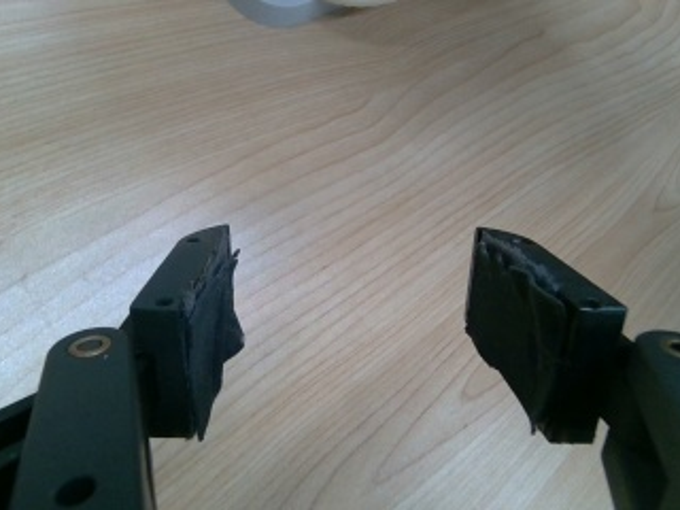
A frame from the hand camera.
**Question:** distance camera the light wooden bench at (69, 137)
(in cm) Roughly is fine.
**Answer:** 16 centimeters

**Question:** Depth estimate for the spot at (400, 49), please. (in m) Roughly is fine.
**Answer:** 0.24 meters

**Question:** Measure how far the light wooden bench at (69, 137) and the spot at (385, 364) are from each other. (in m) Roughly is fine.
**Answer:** 0.14 meters

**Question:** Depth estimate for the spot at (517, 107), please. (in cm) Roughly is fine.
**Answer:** 26 centimeters

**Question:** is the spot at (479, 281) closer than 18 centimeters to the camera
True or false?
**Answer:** True

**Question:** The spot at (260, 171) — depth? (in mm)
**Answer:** 182 millimeters

